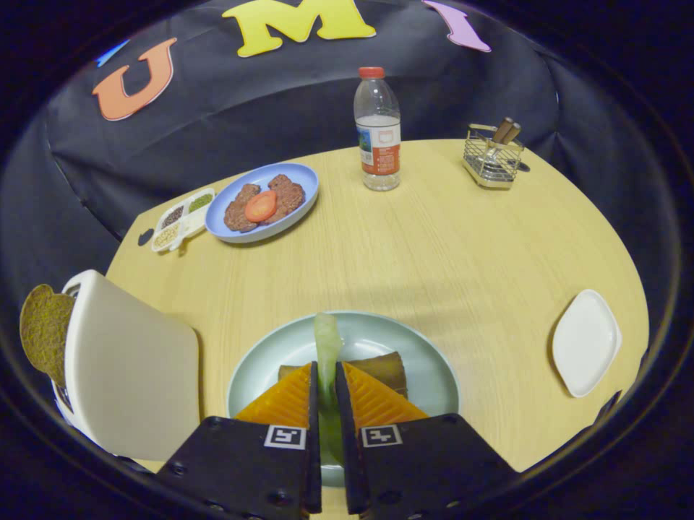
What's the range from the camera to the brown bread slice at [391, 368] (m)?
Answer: 0.165 m from the camera.
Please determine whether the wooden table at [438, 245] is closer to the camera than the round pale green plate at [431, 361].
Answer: Nope.
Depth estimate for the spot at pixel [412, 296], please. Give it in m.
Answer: 0.235 m from the camera.
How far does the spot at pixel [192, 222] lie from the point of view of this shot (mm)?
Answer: The depth is 366 mm.
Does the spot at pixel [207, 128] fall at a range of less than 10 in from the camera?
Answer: Nope.
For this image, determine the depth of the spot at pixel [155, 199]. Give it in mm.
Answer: Estimated at 541 mm.
